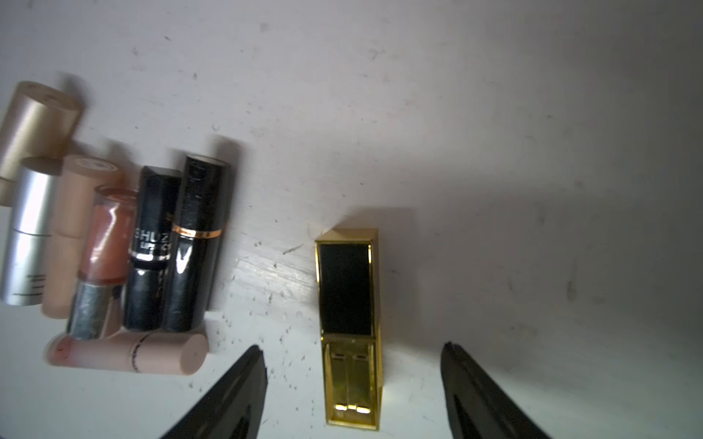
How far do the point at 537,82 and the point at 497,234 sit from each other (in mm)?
56

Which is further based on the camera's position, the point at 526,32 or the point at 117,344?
the point at 117,344

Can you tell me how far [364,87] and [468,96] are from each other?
0.138ft

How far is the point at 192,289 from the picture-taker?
11.5 centimetres

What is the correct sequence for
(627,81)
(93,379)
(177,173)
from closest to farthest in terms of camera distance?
(627,81), (177,173), (93,379)

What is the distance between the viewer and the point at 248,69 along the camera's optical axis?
112 mm

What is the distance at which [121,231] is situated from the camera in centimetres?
11.8

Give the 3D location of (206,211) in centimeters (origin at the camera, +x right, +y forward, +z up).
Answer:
(-6.4, 10.9, 0.2)

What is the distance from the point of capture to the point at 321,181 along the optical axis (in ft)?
0.371

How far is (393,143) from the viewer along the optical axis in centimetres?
10.6

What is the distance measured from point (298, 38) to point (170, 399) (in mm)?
197

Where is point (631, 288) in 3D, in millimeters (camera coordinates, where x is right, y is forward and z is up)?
(110, 97, -26)

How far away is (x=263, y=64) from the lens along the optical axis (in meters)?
0.110

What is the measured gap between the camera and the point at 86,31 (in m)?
0.125

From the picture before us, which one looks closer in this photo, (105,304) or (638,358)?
(638,358)

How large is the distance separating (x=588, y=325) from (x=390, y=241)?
8.7 cm

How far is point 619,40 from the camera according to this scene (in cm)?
8.8
